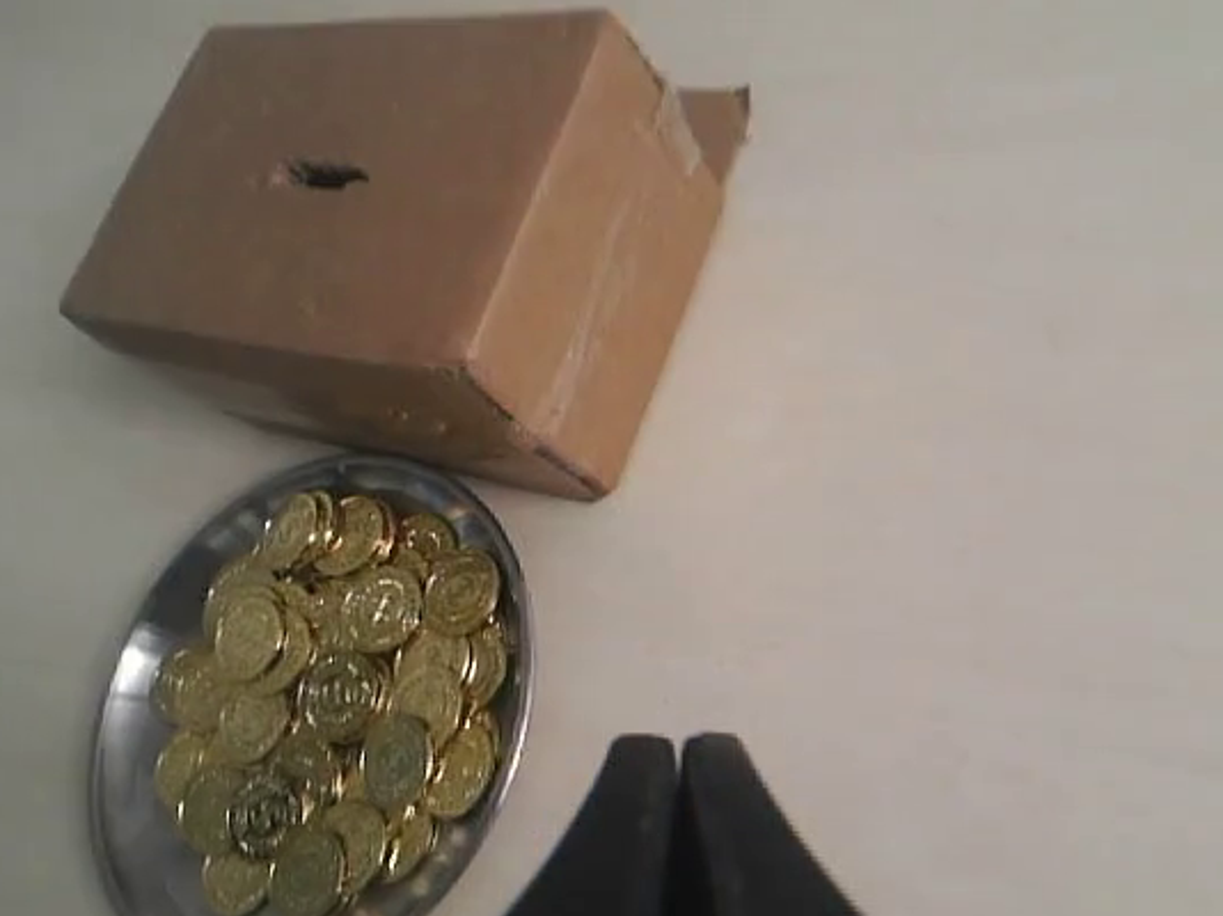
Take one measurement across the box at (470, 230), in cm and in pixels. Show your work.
Real size ≈ 21.8 cm
Endpoints: (163, 110), (684, 314)
Size in pixels = √((684 − 163)² + (314 − 110)²) = 560 px
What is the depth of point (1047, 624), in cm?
34.8
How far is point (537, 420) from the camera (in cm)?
37.2
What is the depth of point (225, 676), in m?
0.46
